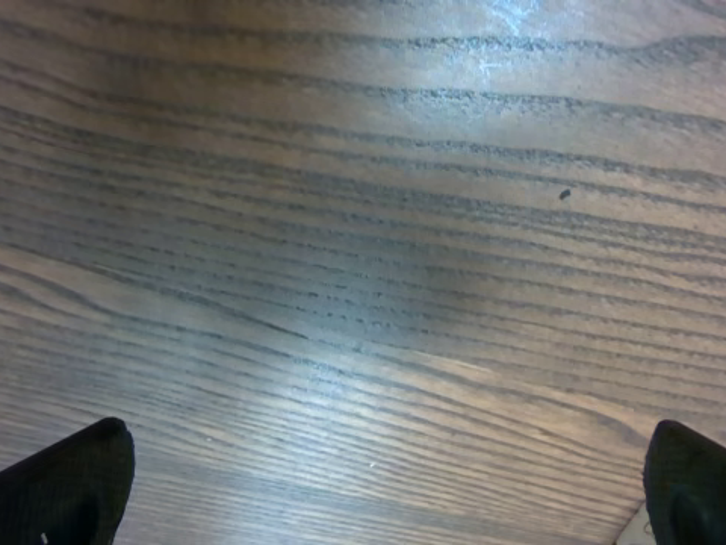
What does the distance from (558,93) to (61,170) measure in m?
0.136

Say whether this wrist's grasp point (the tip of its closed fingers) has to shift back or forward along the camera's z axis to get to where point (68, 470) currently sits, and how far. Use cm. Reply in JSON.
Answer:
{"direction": "back", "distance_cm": 2.1}

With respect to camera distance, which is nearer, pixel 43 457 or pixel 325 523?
pixel 43 457

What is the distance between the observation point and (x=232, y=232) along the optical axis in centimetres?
14.5

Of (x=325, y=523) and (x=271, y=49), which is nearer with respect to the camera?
(x=271, y=49)

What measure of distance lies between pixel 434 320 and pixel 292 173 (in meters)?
0.065

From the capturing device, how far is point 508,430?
18.4cm

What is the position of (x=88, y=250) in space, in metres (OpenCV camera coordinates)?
(-0.080, -0.006, 0.146)

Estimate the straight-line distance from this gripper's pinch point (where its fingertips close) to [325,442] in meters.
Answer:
0.094

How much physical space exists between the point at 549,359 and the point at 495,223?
0.057 meters

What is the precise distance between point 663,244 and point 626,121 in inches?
1.70

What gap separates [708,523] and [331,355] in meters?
0.113

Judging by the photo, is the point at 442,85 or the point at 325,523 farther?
the point at 325,523

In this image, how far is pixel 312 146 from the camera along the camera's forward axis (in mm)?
135

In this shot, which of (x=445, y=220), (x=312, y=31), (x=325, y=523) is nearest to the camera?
(x=312, y=31)

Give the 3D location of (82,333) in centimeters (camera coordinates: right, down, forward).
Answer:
(-8.9, 1.9, 15.8)

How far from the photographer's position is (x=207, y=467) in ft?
0.611

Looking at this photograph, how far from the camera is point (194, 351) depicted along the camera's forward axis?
163mm

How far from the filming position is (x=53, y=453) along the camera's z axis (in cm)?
7.6

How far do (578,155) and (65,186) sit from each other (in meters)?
0.143

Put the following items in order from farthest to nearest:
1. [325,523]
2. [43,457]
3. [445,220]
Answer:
[325,523] → [445,220] → [43,457]

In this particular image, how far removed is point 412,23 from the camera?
122 mm

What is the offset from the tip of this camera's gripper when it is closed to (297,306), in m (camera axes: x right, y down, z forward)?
(-0.023, -0.023, 0.061)

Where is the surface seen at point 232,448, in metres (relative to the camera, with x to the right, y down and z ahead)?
(-0.048, 0.065, 0.183)

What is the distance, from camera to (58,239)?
0.473 ft

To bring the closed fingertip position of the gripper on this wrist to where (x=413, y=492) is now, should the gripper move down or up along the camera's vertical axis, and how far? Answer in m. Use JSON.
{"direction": "down", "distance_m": 0.055}

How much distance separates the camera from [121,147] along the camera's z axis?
0.437 ft
